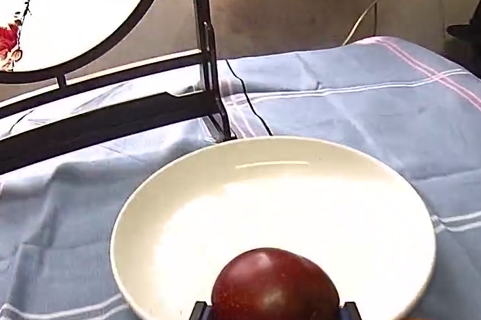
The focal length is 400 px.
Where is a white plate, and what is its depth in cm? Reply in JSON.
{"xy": [325, 201], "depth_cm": 37.5}
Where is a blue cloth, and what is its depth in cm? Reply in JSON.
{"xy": [18, 314], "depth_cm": 27.2}
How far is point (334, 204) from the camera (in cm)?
37.1
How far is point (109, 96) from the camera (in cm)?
57.8
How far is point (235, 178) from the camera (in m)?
0.397
